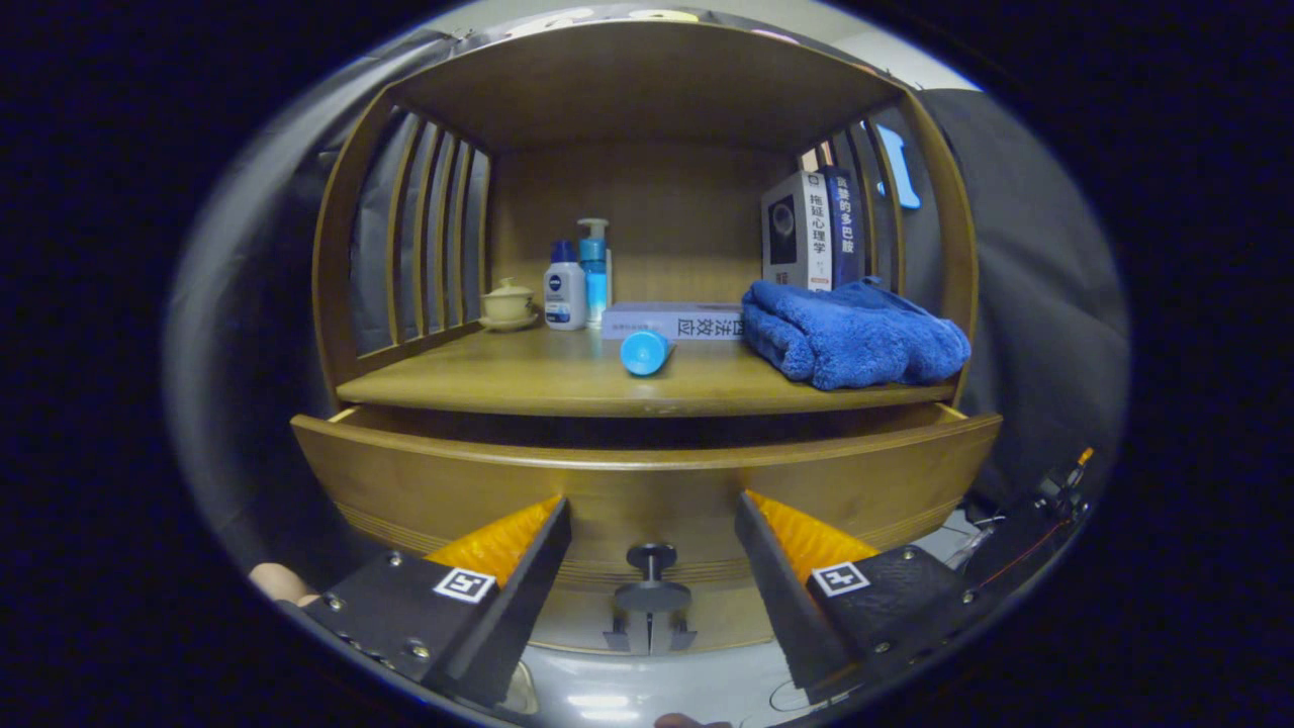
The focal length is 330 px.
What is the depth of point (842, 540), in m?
0.09
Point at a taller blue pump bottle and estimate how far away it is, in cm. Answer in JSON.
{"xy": [593, 269], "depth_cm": 43.1}
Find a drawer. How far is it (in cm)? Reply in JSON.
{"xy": [648, 484], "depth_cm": 13.9}
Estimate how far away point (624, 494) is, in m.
0.14
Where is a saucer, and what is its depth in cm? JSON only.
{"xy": [509, 326], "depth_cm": 42.8}
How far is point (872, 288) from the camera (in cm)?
29.4
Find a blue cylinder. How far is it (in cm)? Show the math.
Position in the image: (645, 352)
Endpoints: (620, 353), (669, 353)
Span in pixels = 669 - 620 = 49 px
Real span ≈ 3.4 cm
Distance from the camera = focal length · real span / span in pixels = 330 · 3.4 / 49 = 22.9 cm
